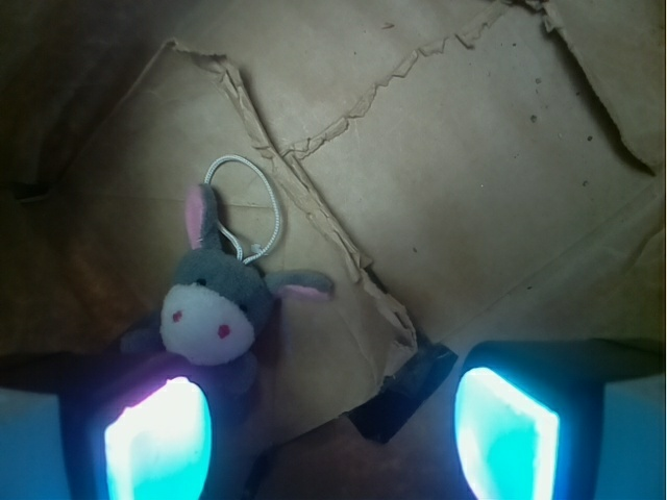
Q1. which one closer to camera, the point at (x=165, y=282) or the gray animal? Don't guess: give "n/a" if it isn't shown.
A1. The gray animal.

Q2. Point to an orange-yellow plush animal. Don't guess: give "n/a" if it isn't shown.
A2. n/a

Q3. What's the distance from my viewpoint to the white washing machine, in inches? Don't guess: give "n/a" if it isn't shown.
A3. n/a

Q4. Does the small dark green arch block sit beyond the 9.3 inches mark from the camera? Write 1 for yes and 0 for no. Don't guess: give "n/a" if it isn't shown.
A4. n/a

